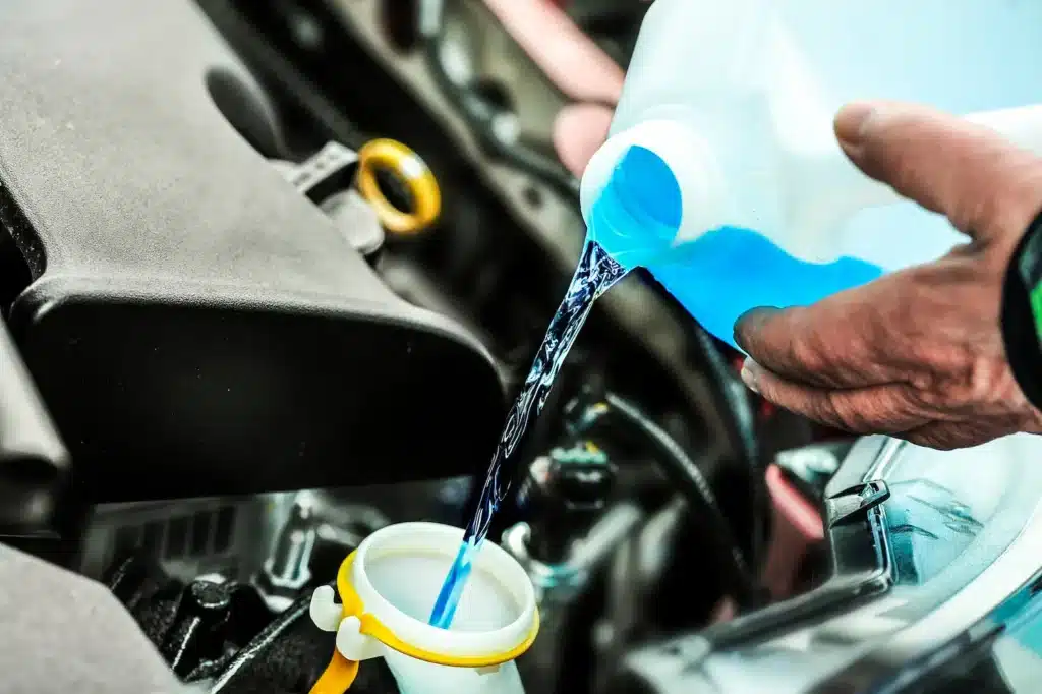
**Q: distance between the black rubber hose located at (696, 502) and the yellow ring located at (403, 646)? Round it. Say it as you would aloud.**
twenty-two centimetres

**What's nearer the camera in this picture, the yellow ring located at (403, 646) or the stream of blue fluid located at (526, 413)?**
the yellow ring

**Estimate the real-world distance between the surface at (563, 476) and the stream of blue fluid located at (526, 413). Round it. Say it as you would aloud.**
ten centimetres

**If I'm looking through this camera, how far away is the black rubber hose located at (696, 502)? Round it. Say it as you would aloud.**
sixty-four centimetres

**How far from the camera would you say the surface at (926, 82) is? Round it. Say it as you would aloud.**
forty-nine centimetres

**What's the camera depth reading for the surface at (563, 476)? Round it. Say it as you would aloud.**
sixty-two centimetres

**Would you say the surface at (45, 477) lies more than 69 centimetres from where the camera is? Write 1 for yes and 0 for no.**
0

